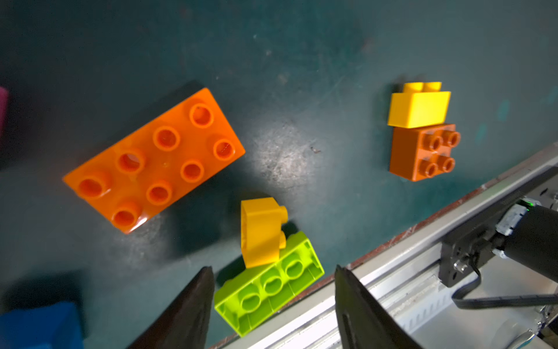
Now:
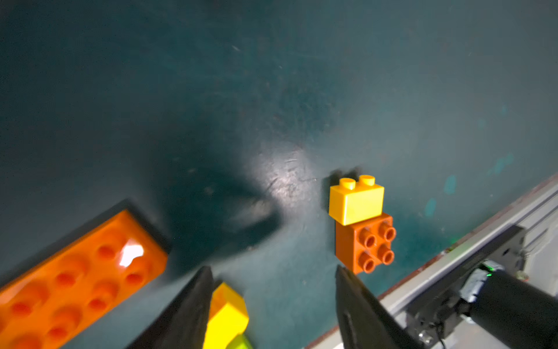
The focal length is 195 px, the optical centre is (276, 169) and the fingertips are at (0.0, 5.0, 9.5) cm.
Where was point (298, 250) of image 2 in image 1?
[355, 160]
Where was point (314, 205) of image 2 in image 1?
[373, 115]
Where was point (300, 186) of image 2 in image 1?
[361, 93]
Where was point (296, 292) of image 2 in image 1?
[351, 204]
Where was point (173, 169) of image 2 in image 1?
[252, 47]
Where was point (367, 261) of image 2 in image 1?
[430, 165]
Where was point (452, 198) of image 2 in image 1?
[500, 129]
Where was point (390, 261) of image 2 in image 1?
[451, 169]
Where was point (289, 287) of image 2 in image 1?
[345, 197]
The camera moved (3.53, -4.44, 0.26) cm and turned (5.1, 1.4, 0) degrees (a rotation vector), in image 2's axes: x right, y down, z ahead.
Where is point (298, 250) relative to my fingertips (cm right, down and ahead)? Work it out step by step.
In image 1: (355, 160)
Lens distortion: small, but non-square pixels can throw off triangulation
Depth by eye: about 12.9 cm
Right of the camera: about 1.5 cm
Down from the camera: about 5.0 cm
From the fingertips = (right, down, depth) - fingertips = (1.5, 5.0, 12.9) - (0.0, 5.0, 9.5) = (1.5, 0.0, 3.4) cm
Would the fingertips close on that exact spot? no
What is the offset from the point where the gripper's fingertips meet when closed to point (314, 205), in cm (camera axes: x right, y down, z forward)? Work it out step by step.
In image 1: (373, 115)
Lens distortion: small
Without the rotation = (373, 115) rotated by (-5.1, -1.4, 0) degrees = (365, 134)
Parallax in y = 134 - 205 = -71 px
Pixels from centre = 134 - 169 = -35 px
Depth = (focal length * move down - pixels from centre * move ahead) / parallax = (195 * (-4.44) - (-35) * 0.26) / (-71) = (-865.8 - (-9.1)) / (-71) = -856.7 / (-71) = 12.1 cm
Right of the camera = (x - centre x) * depth / focal length = (314 - 276) * 12.1 / 195 = 2.4 cm
Down from the camera = (y - centre y) * depth / focal length = (205 - 169) * 12.1 / 195 = 2.2 cm
From the fingertips = (right, down, depth) - fingertips = (2.4, 2.2, 12.1) - (0.0, 5.0, 9.5) = (2.4, -2.8, 2.6) cm
Would the fingertips close on that exact spot? no
